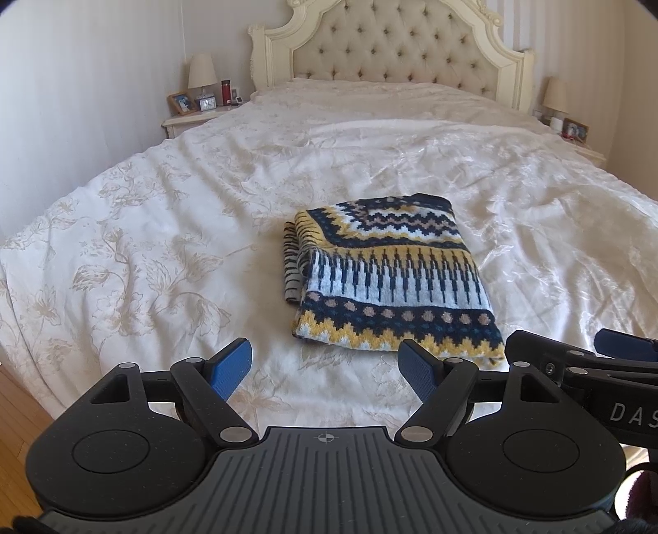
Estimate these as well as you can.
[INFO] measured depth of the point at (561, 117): 56.1 inches.
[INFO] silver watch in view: No.
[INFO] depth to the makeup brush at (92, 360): Can't see any makeup brush.
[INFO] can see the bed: Yes.
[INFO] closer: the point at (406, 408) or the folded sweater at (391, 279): The point at (406, 408).
